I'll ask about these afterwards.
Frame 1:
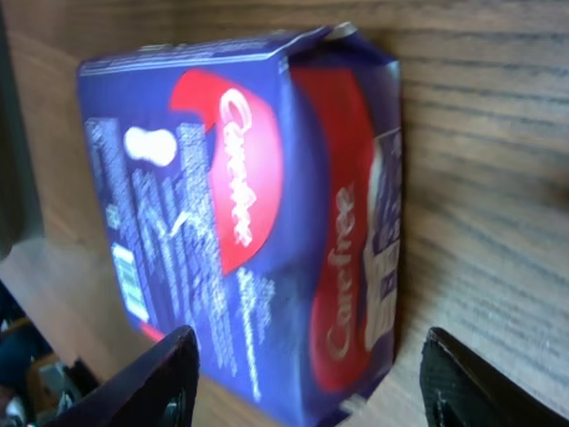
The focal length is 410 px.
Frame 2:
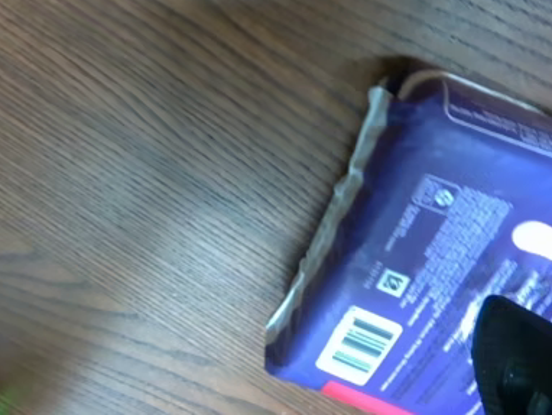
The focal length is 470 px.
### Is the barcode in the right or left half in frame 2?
right

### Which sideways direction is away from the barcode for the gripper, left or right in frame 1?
right

